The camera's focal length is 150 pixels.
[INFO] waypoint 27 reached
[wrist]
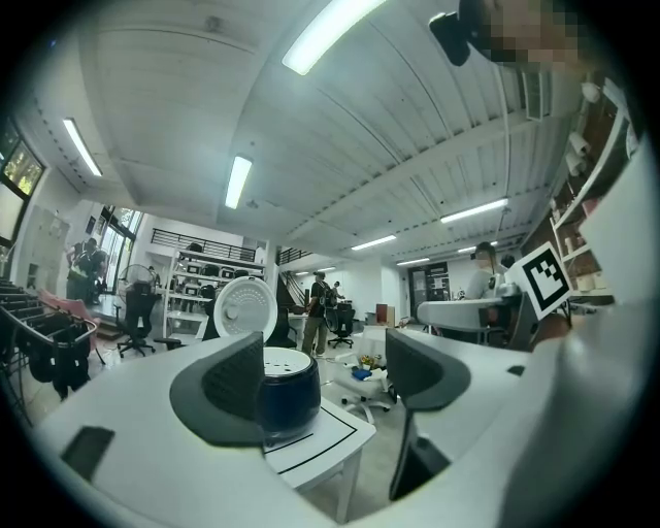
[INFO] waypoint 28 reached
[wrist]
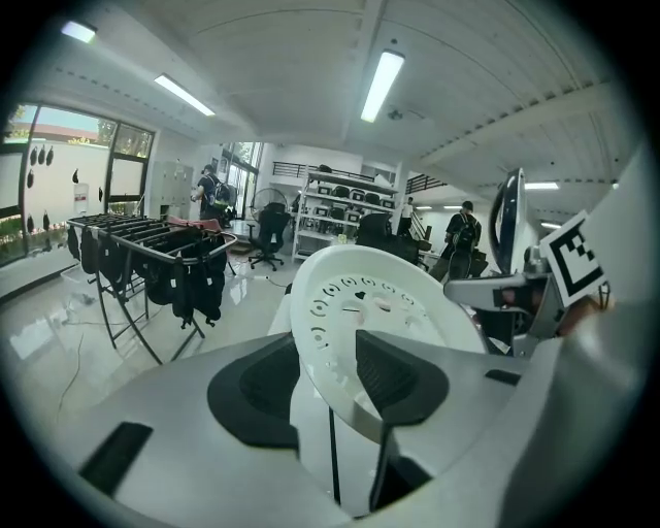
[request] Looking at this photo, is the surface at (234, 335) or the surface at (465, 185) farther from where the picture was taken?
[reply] the surface at (465, 185)
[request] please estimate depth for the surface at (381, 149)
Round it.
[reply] 10 ft
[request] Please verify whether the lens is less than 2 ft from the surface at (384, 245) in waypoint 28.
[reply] nope
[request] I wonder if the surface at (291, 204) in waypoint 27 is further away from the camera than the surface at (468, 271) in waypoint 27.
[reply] nope
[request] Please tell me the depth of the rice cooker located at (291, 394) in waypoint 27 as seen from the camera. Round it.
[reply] 1 ft
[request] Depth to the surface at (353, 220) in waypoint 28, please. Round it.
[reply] 10 ft
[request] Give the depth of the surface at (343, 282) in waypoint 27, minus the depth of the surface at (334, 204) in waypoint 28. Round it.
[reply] 9 ft
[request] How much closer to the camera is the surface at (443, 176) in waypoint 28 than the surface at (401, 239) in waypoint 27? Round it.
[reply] 4 ft
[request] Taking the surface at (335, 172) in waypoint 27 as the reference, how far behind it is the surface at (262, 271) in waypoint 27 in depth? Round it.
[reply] 5 ft
